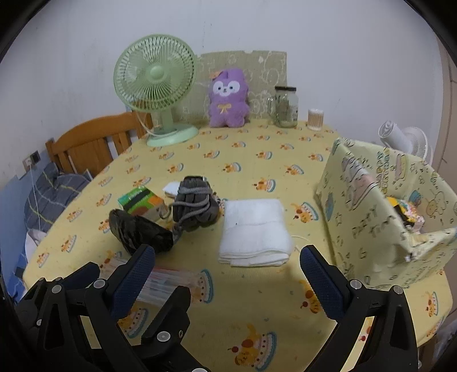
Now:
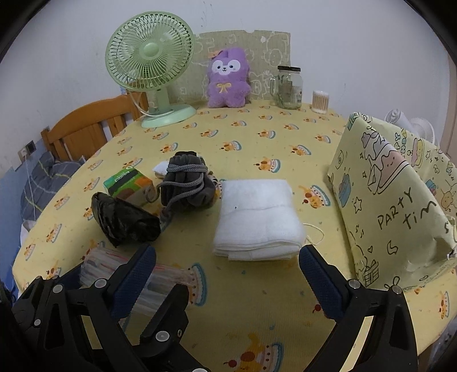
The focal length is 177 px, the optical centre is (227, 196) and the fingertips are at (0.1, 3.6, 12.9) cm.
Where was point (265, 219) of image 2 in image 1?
[260, 233]
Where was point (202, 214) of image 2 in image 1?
[208, 229]
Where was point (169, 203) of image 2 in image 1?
[180, 220]
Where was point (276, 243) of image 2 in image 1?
[269, 252]
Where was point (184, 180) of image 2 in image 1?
[193, 201]
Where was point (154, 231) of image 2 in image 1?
[168, 243]
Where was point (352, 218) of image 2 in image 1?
[334, 230]
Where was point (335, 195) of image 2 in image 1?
[323, 210]
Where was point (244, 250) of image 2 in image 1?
[243, 257]
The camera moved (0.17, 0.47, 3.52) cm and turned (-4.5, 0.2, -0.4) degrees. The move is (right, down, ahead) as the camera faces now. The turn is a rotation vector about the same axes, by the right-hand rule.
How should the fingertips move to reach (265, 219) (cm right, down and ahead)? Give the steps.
In image 1: (260, 233)
Lens distortion: small
Corrected for the turn = (260, 233) rotated by (4.5, -0.2, 0.4) degrees = (259, 219)
Disparity in x = 259 − 265 = -6 px, too small to triangulate
Depth by eye ≈ 13.7 cm
Right of the camera = (x − centre x) × depth / focal length = (265 − 227) × 13.7 / 177 = 2.9 cm
Down from the camera = (y − centre y) × depth / focal length = (219 − 196) × 13.7 / 177 = 1.8 cm
From the fingertips = (right, down, depth) − fingertips = (2.9, 1.8, 13.7) − (0.1, 3.6, 12.9) = (2.8, -1.8, 0.8) cm
Would closing now pinch that exact spot? maybe
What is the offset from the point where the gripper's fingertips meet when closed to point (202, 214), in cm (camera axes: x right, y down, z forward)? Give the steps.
In image 1: (208, 229)
Lens distortion: small
Corrected for the turn = (208, 229) rotated by (4.5, -0.2, 0.4) degrees = (207, 215)
Disparity in x = 207 − 202 = 5 px, too small to triangulate
Depth by eye ≈ 18.4 cm
Right of the camera = (x − centre x) × depth / focal length = (202 − 227) × 18.4 / 177 = -2.6 cm
Down from the camera = (y − centre y) × depth / focal length = (214 − 196) × 18.4 / 177 = 1.9 cm
From the fingertips = (right, down, depth) − fingertips = (-2.6, 1.9, 18.4) − (0.1, 3.6, 12.9) = (-2.7, -1.7, 5.5) cm
Would closing now pinch that exact spot? no
